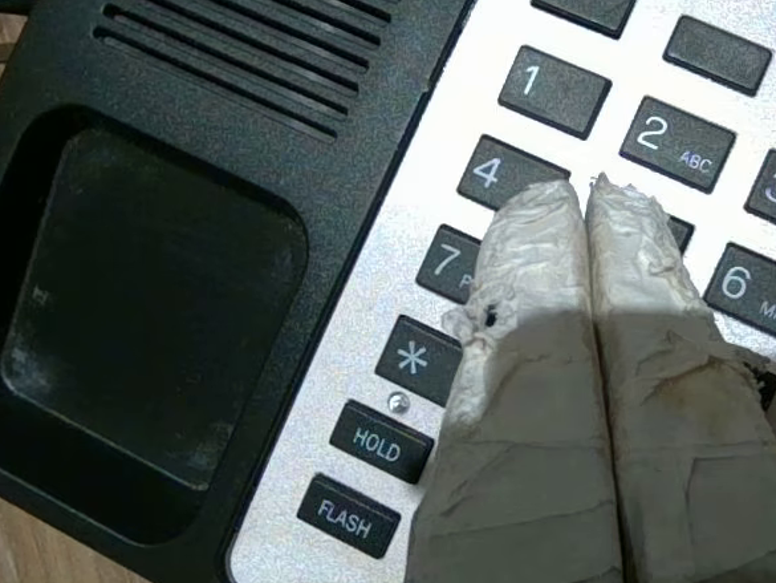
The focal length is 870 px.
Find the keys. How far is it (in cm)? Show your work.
Position in the image: (675, 145)
Endpoints: (632, 125), (723, 164)
Apparent size = √((723 - 632)² + (164 - 125)²) = 99 px
Real size ≈ 1.4 cm
Depth = focal length · real size / apparent size = 870 · 1.4 / 99 = 12.3 cm
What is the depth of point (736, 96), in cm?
12.6
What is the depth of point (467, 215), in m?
0.131
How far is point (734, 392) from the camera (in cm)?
8.5
